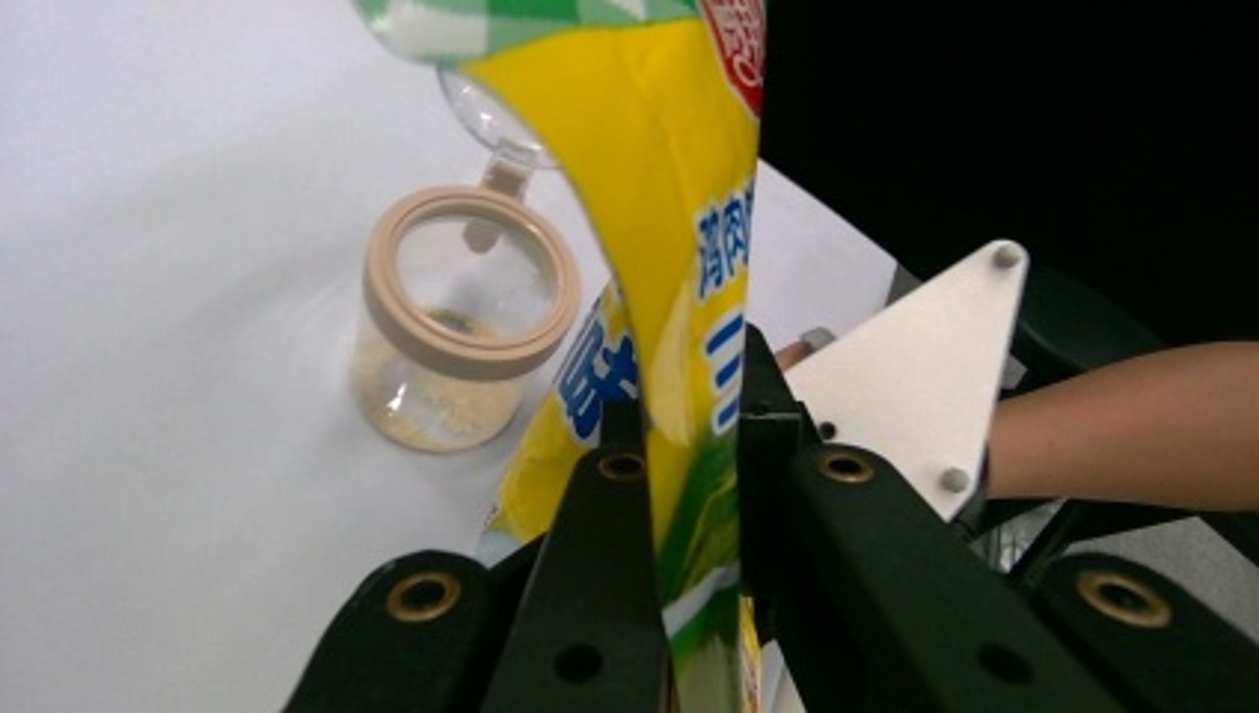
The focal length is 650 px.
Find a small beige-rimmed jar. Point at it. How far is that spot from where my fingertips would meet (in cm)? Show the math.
Where the fingertips would meet: pixel (686, 368), depth ~ 11.2 cm
Small beige-rimmed jar: pixel (470, 274), depth ~ 28.0 cm
Forward = object depth - fingertip depth = 28.0 - 11.2 = 16.8 cm
Right of the fingertips ~ -7.9 cm
Down from the fingertips ~ -3.8 cm
Distance = sqrt(forward**2 + right**2 + down**2) = sqrt(16.8**2 + (-7.9)**2 + (-3.8)**2) = 18.9 cm
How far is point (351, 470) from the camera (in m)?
0.275
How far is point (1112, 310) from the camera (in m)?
0.415
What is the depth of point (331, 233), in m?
0.326
